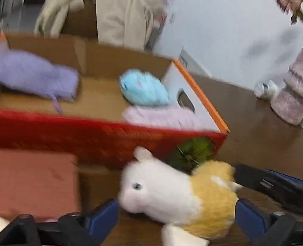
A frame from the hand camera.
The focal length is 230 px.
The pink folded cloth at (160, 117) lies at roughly 299 millimeters from the camera.
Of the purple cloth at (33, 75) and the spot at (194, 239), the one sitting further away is the purple cloth at (33, 75).
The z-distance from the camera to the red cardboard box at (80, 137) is 214 millimeters.
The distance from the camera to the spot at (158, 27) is 1862 millimeters.
